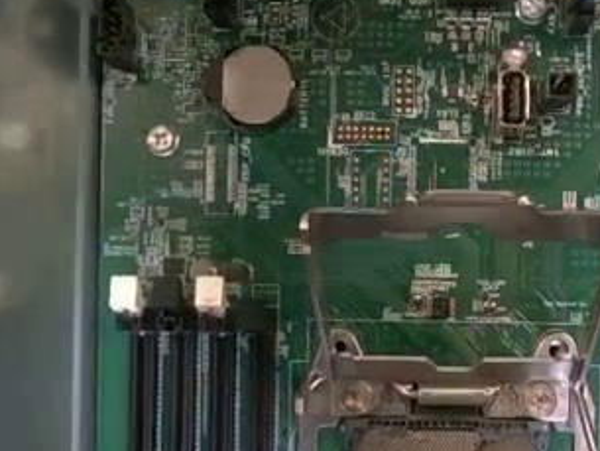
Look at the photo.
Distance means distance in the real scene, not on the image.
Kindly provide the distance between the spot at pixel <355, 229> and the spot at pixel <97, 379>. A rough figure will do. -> 8 cm.
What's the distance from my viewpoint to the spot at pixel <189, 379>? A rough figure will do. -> 20 cm.
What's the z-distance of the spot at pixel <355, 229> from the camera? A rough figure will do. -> 20 cm.
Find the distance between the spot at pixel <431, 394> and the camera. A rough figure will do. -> 19 cm.
